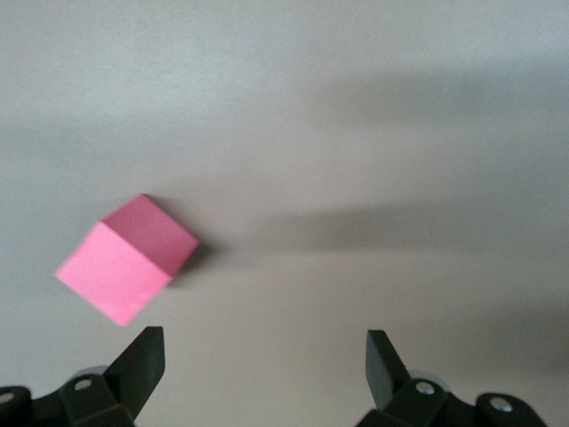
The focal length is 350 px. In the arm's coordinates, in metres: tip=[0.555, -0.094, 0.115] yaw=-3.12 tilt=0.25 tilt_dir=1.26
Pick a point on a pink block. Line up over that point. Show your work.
Pink block: at (127, 259)
Where the gripper would land: (286, 246)
Gap right in the image ≈ -0.101 m
Gap up in the image ≈ 0.014 m (measured in the arm's xy plane; from this camera angle, the point appears below the landing spot)
Image right, in the arm's axes = (cos(yaw), sin(yaw)) = (cos(-3.12), sin(-3.12)) = (-1.000, -0.022)
Image up, in the arm's axes = (-sin(yaw), cos(yaw)) = (0.022, -1.000)
Move = gap right * image right + gap up * image up = -0.101 * (-1.000, -0.022) + 0.014 * (0.022, -1.000) = (0.101, -0.012) m
Goal = tip + move = (0.555, -0.094) + (0.101, -0.012) = (0.656, -0.106) m
Length of the move = sqrt(0.101^2 + (-0.012)^2) = 0.102 m
Lined up to begin with (within 0.02 m)? 0.102 >= 0.02, so no
